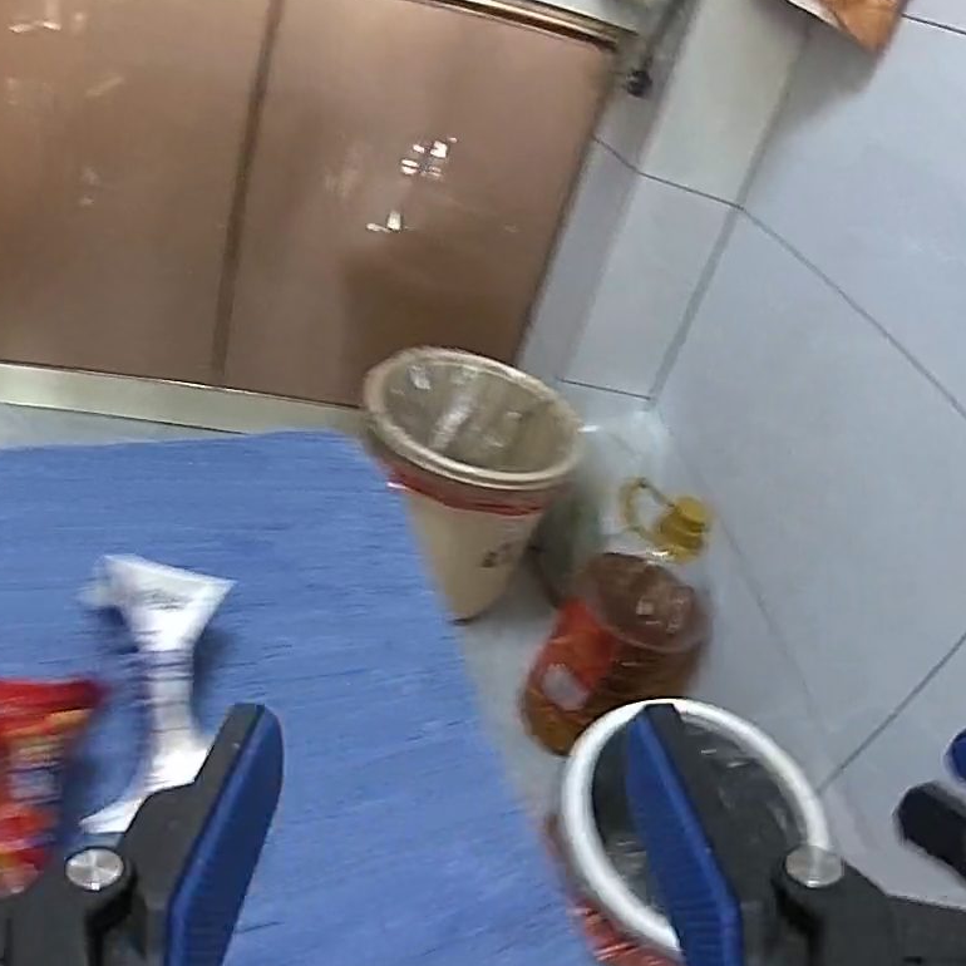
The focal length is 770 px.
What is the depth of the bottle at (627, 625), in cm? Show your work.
Physical size ≈ 16.4 cm
Opposite edges: (568, 597), (698, 660)
Apparent size = √((698 - 568)² + (660 - 597)²) = 144 px
Distance = focal length · physical size / apparent size = 770 · 16.4 / 144 = 87.7 cm
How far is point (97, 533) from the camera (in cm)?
37.3
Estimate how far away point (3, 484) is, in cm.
37.7
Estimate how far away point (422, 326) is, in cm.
115.0
